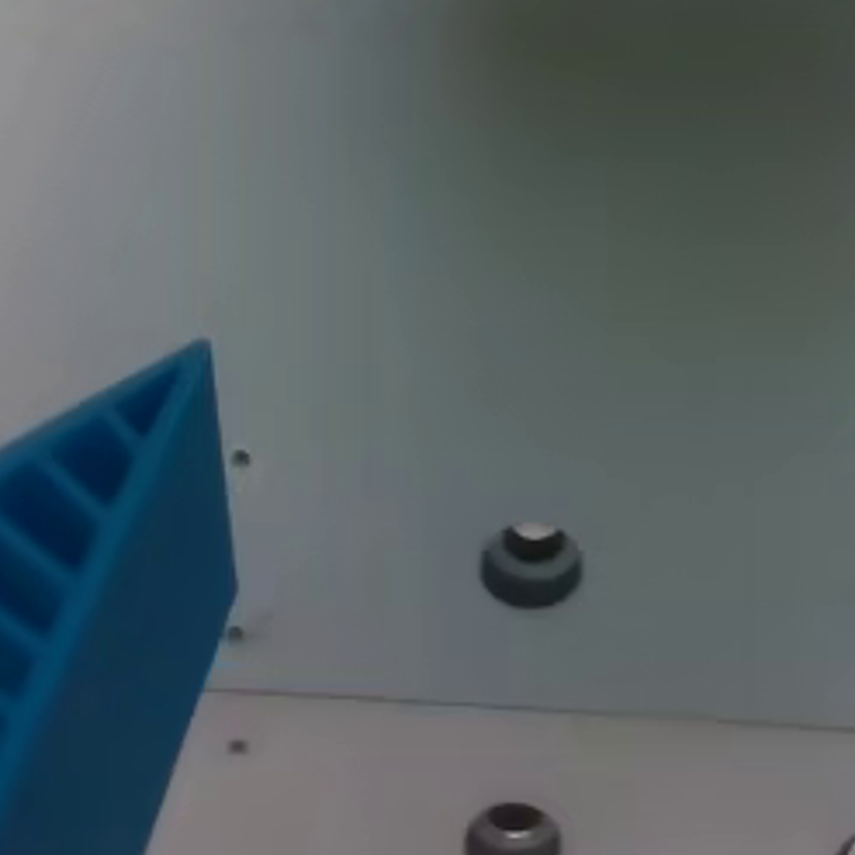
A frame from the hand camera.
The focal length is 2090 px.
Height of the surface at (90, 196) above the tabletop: 0.0cm
